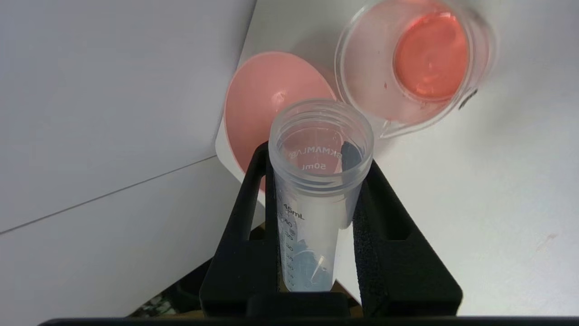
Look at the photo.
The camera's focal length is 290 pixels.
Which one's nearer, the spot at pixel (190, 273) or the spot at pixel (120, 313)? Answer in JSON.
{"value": "spot at pixel (120, 313)"}
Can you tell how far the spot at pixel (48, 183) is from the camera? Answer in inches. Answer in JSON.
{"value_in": 11.7}
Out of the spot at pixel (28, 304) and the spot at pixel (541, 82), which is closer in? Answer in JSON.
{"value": "spot at pixel (541, 82)"}
